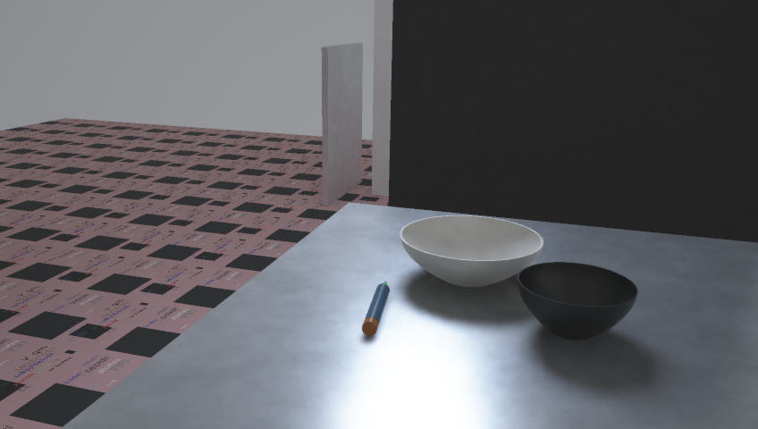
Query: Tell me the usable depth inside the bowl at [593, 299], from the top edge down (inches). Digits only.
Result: 2
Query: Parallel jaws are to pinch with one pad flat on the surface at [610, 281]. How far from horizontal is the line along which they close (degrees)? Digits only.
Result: 18
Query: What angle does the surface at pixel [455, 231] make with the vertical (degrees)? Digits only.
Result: 37
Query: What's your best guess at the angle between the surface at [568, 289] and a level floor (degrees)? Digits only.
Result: 55
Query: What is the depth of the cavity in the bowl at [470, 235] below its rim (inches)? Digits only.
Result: 2
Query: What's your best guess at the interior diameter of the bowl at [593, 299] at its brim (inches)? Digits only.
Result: 4
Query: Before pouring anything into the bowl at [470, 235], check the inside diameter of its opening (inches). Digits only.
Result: 6
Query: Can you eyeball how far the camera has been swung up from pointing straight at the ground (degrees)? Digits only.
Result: 73
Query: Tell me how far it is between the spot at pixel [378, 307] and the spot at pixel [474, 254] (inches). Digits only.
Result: 8
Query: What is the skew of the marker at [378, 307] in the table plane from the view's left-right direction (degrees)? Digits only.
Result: 82
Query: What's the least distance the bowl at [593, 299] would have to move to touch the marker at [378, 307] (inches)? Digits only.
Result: 5
